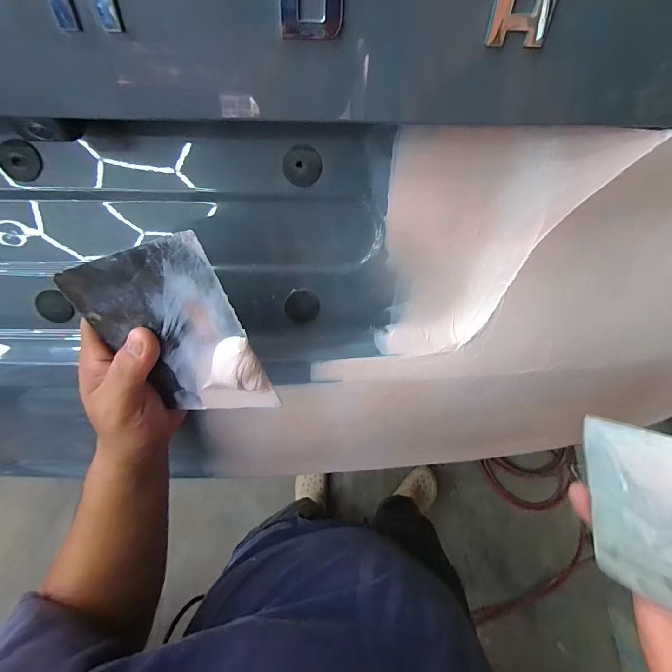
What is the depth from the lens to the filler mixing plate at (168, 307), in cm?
23.0
